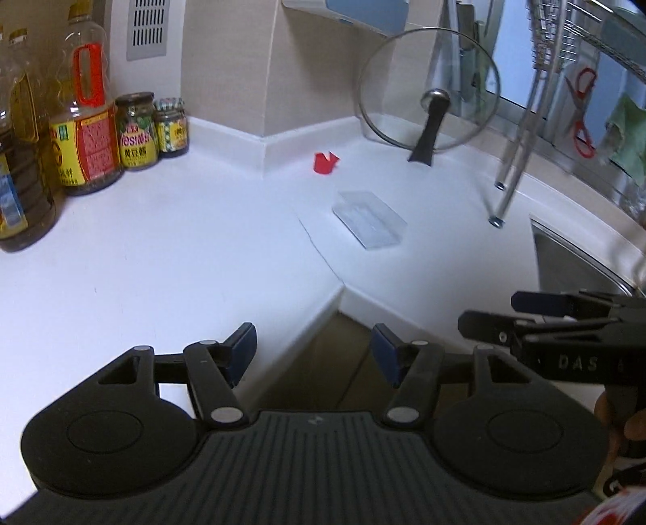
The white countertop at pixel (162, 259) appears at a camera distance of 28.3 centimeters.
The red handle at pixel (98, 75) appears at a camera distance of 27.2 centimeters.
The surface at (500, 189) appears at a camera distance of 61.3 centimeters.
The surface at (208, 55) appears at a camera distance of 39.7 centimeters.
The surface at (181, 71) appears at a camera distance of 44.7 centimeters.
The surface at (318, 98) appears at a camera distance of 48.7 centimeters.
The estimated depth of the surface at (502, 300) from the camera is 31.0 centimeters.
